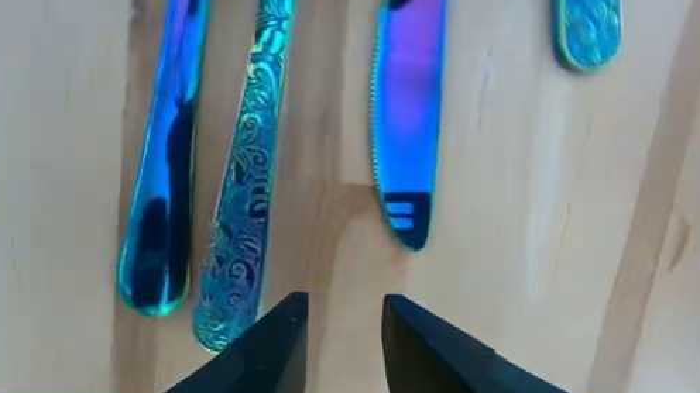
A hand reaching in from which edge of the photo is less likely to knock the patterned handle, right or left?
right
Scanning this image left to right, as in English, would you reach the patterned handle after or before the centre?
before
